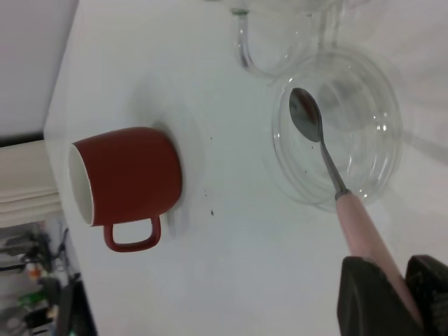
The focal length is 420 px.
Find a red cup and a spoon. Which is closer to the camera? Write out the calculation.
Red cup: pixel (124, 171), depth ≈ 37.6 cm
Spoon: pixel (365, 241), depth ≈ 13.2 cm
Compare the depths: 13.2 < 37.6
Answer: spoon
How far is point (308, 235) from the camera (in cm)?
27.3
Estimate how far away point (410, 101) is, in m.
0.20
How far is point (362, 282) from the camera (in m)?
0.11
